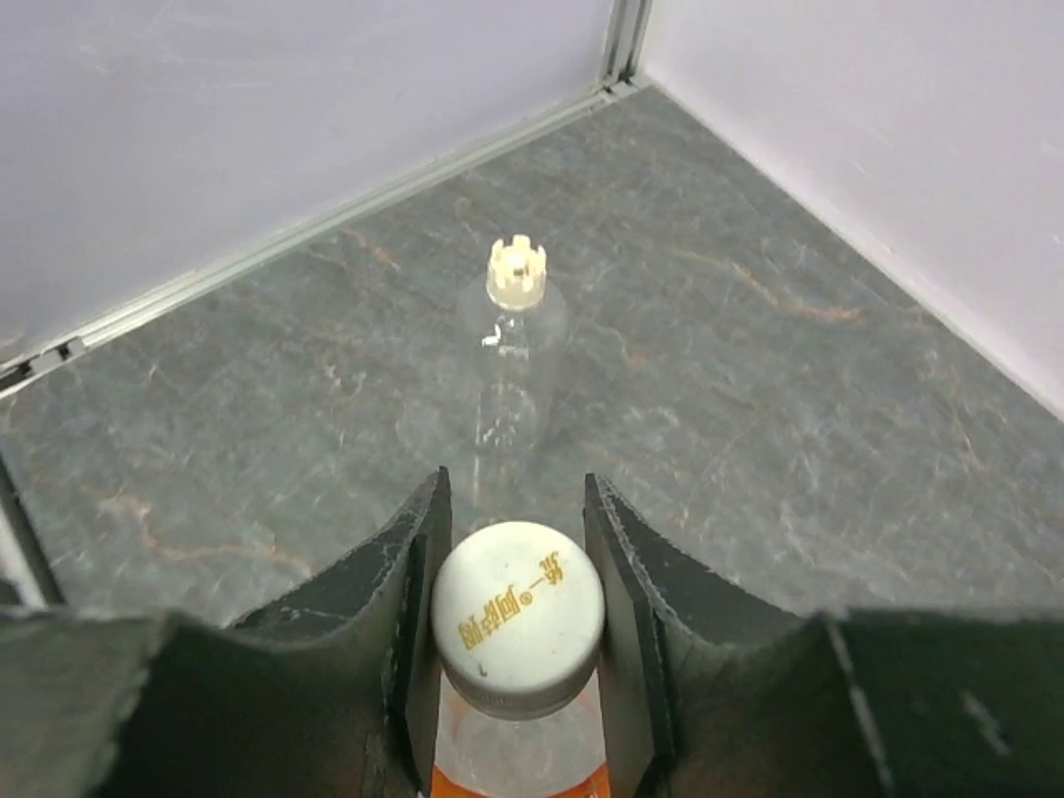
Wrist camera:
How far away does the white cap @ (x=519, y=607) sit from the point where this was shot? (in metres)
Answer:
0.105 m
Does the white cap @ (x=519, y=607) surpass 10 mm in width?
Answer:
Yes
